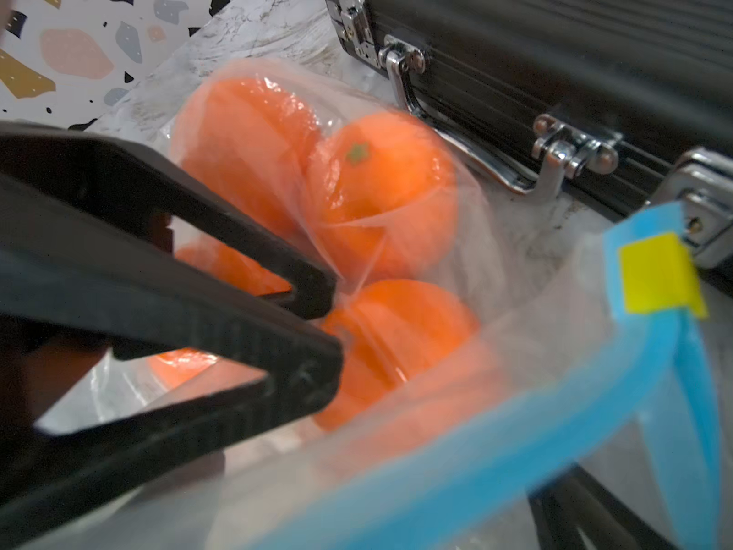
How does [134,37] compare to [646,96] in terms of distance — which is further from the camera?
[134,37]

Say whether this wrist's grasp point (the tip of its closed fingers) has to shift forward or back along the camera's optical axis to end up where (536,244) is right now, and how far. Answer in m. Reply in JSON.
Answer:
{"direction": "forward", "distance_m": 0.050}

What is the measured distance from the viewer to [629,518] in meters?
0.062

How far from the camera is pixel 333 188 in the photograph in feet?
0.407

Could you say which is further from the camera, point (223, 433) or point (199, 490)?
point (199, 490)

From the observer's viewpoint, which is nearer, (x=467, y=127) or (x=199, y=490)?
(x=199, y=490)

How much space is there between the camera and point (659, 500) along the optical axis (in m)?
0.102

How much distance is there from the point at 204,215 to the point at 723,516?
18.1 centimetres

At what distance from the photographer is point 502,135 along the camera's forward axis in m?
0.152

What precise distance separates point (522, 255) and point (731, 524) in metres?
0.104

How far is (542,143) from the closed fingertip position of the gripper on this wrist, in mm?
122

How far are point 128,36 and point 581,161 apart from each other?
53.6 cm

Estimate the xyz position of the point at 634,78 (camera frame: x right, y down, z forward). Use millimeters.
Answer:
(85, -58, 95)

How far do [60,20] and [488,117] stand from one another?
50.2 cm

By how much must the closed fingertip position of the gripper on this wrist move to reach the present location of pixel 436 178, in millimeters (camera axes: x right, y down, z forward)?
(25, -86, 25)

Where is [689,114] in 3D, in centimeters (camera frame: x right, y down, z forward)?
(9.4, -4.3, 8.7)

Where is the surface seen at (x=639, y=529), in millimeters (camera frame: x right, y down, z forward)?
(54, 47, 60)

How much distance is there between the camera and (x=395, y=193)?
0.392 feet

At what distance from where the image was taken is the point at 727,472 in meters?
0.098

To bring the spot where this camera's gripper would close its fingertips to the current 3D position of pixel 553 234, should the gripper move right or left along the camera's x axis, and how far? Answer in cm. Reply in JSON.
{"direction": "right", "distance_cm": 8.6}

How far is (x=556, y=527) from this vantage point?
0.263 feet

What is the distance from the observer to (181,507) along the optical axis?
0.078 metres

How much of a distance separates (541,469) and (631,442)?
0.183 ft

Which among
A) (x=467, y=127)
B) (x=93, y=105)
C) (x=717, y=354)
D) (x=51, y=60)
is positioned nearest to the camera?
(x=717, y=354)

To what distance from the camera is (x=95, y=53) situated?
0.391m

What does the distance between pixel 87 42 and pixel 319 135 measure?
0.456m

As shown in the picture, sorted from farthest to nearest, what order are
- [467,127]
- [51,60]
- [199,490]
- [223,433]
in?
[51,60], [467,127], [199,490], [223,433]
